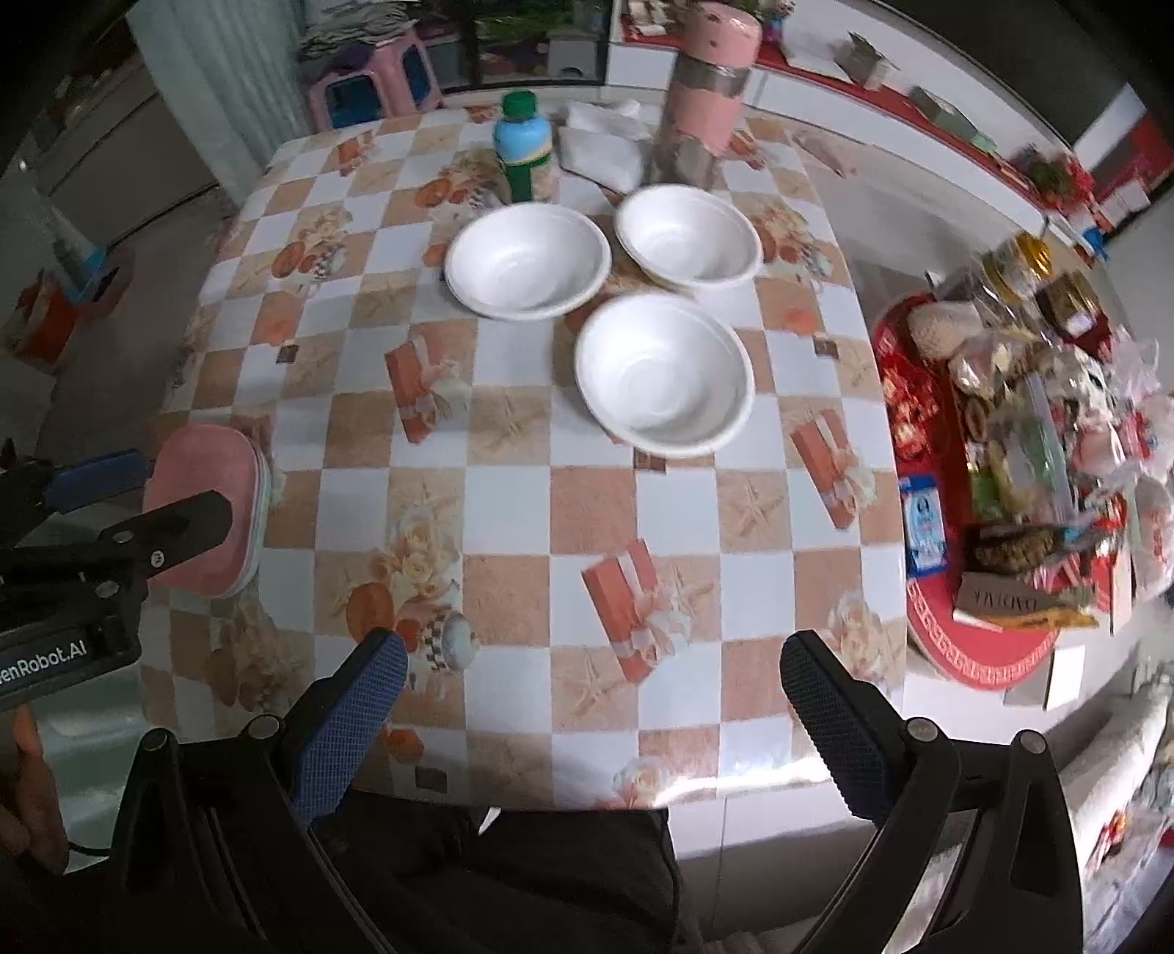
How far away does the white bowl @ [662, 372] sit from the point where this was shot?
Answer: 34.5 centimeters.
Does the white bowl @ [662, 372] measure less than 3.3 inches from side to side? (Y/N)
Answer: N.
